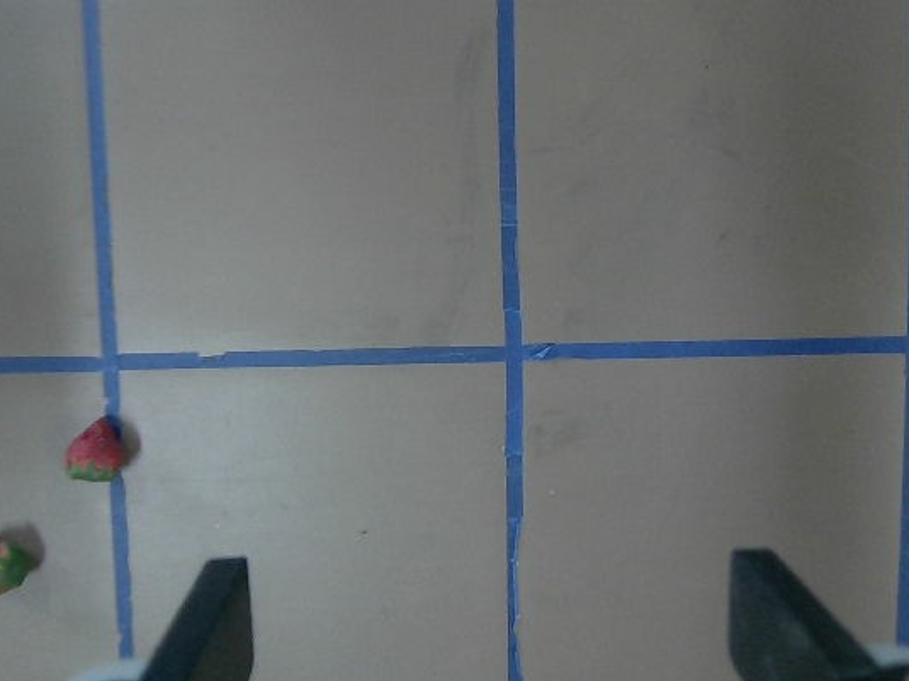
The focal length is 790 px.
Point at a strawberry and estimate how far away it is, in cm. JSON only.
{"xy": [95, 455], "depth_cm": 45.2}
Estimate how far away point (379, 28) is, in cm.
45.5
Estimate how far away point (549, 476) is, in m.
0.474
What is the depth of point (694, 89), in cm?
45.4
